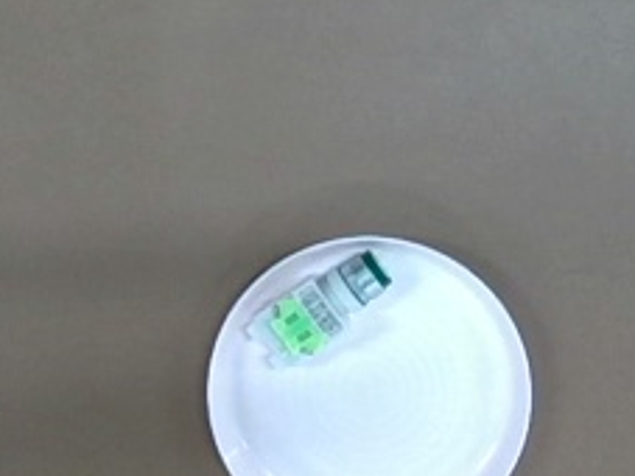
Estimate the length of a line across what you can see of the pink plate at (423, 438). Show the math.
Actual span ≈ 18.6 cm
Edge pixels: (208, 394), (532, 394)
Apparent span = 532 - 208 = 324 px
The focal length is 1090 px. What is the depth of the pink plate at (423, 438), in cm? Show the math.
Depth = focal length × actual span / apparent span = 1090 × 18.6 / 324 = 62.6 cm
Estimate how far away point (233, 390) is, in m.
0.631
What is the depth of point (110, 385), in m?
0.644
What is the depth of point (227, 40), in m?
0.613
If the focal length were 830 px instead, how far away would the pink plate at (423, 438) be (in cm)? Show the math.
Depth = focal length × actual span / apparent span = 830 × 18.6 / 324 = 47.6 cm
